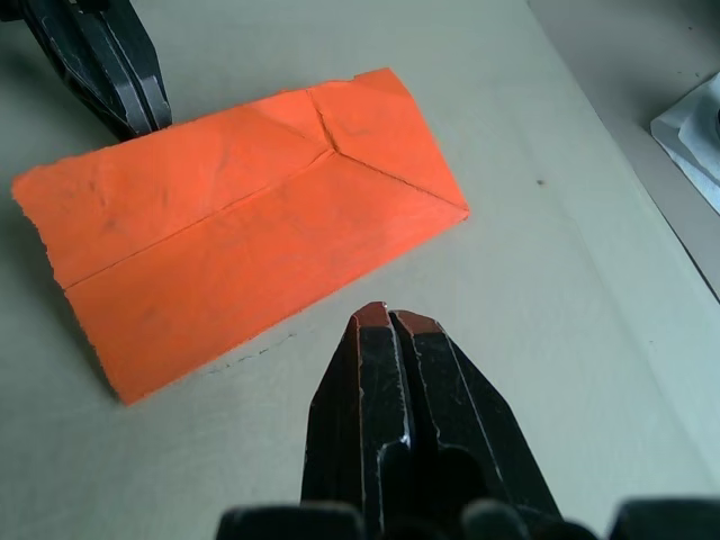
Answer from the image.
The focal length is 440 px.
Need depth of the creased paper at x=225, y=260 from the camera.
Around 0.152 m.
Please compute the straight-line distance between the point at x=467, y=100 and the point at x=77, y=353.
Roughly 0.201 m in a straight line.
